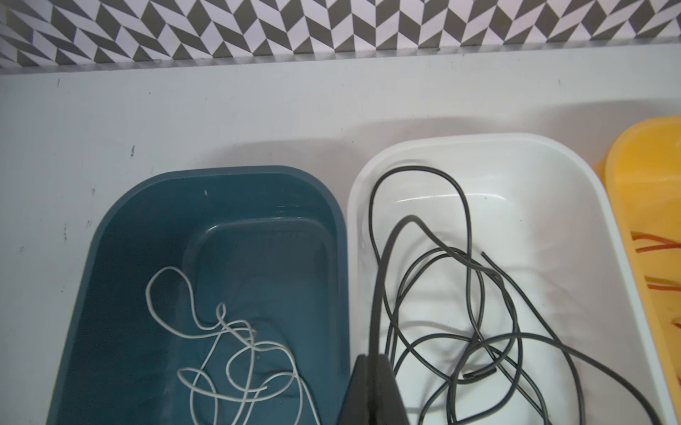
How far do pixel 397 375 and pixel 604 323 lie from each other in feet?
0.484

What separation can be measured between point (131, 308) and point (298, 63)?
0.898 ft

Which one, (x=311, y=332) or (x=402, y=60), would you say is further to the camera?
(x=402, y=60)

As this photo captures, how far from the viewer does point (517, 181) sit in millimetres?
202

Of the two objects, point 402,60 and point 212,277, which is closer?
point 212,277

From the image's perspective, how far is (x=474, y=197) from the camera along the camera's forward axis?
219 mm

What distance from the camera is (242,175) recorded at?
0.169 m

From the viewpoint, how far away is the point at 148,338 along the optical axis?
0.173 metres

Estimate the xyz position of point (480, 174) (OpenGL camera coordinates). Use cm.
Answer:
(10.1, 4.6, -20.6)

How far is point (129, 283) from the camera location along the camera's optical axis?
162mm

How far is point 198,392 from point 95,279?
101mm

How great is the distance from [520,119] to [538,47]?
109 mm

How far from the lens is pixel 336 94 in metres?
0.263

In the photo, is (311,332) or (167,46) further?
(167,46)

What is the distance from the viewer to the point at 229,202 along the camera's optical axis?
0.643 feet

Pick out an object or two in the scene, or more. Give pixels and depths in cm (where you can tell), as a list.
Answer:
- yellow tray [634, 147]
- black cable [376, 294]
- blue tray [110, 236]: 15.2 cm
- white tray [575, 173]: 17.1 cm

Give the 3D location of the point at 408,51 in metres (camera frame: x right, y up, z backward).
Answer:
(0.054, 0.201, -0.283)

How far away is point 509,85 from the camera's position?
263 millimetres
